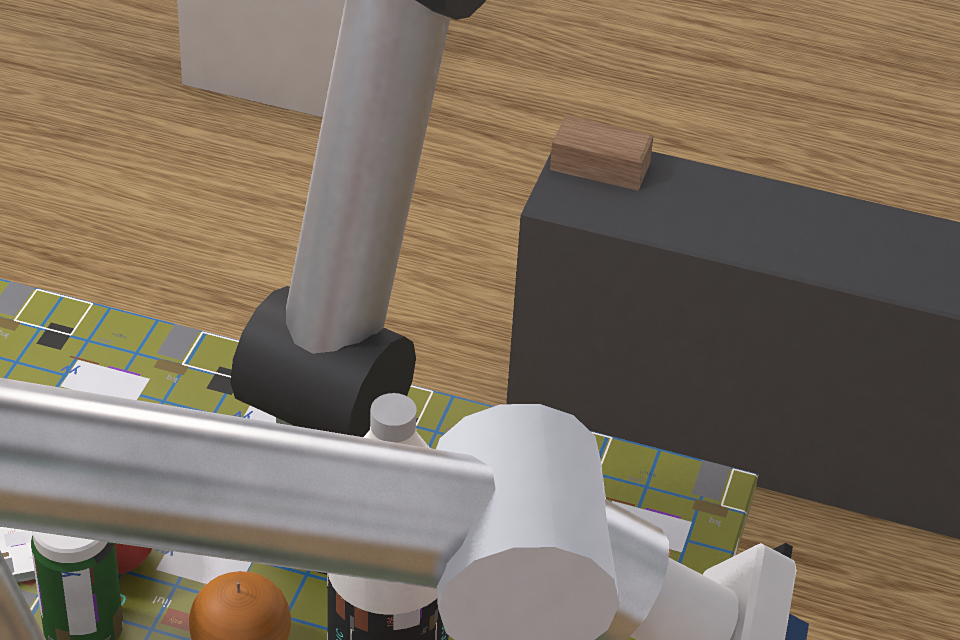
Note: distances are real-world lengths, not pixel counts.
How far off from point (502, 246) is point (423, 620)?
1.813m

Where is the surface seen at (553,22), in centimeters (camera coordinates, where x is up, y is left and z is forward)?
(51.5, -12.7, 371.8)

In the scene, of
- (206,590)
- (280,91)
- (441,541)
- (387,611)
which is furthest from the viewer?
(280,91)

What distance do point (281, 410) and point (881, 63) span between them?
2.264 metres

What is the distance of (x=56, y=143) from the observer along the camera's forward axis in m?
3.411

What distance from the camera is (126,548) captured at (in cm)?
165.4

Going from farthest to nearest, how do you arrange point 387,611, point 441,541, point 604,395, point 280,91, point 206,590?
point 280,91
point 604,395
point 206,590
point 387,611
point 441,541

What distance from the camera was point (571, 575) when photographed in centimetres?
108.2

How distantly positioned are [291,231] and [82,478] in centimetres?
226.9

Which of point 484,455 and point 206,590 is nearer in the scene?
point 484,455

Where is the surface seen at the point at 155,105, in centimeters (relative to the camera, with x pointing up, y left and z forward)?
(34.9, 52.8, 349.5)

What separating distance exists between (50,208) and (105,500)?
233.0 centimetres

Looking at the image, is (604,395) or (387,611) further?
(604,395)

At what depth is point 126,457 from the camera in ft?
3.378

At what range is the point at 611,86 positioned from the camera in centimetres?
358.9

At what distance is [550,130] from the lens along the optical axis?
3.493 metres

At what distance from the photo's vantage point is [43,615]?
1611 millimetres

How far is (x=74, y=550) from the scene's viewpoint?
1.548 meters

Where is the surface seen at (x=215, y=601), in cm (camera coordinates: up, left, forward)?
(-20.9, 19.6, 159.1)

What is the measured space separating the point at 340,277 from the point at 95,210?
1.787 m

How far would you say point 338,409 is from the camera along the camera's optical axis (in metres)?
1.599

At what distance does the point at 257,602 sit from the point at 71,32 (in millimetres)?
2221

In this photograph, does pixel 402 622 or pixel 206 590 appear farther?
pixel 206 590
